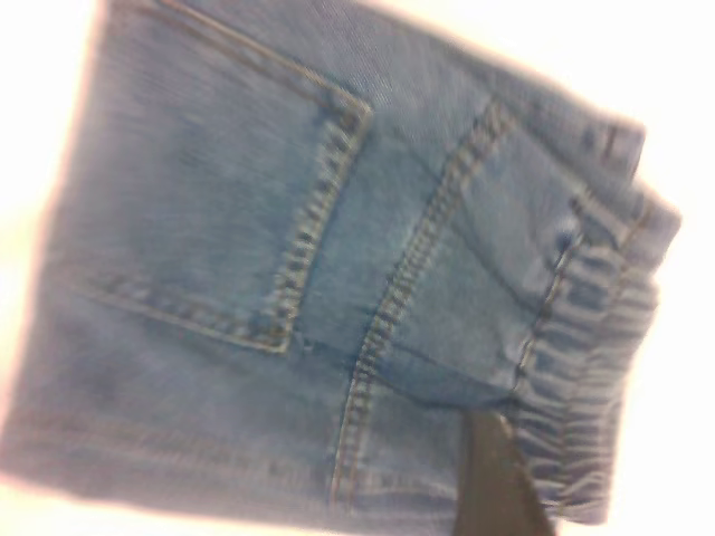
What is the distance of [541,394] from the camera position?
322 millimetres

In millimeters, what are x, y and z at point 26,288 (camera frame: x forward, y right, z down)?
(316, -150, 7)

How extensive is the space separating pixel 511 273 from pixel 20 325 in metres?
0.228

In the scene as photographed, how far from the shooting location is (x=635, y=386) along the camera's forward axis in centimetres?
33.6

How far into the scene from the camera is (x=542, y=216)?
0.312 m

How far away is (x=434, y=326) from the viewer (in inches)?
12.41

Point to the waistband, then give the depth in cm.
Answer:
(581,369), 32.2 cm

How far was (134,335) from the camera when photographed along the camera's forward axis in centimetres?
31.3

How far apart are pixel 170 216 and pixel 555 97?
0.605 ft

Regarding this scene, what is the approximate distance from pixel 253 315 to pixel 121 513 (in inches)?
4.87

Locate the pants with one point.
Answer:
(335, 279)

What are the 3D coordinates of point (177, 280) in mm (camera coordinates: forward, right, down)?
(313, -80, 3)

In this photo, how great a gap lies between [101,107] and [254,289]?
0.104 meters

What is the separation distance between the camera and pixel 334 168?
309mm

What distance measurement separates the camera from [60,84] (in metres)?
0.300

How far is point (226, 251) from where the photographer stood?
0.312 m
